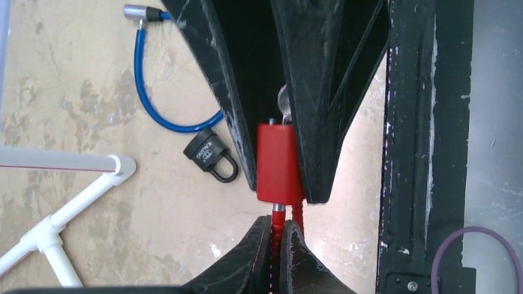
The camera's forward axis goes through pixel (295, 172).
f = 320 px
Q1. Give the position of the red lock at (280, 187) in the camera frame (x right, y down, z forward), in metres.
A1. (-0.006, 0.006, 0.121)

Q2. Relative to the camera, where is the black padlock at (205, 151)? Axes are x right, y down, z forward; units are metres.
A2. (-0.138, -0.032, 0.493)

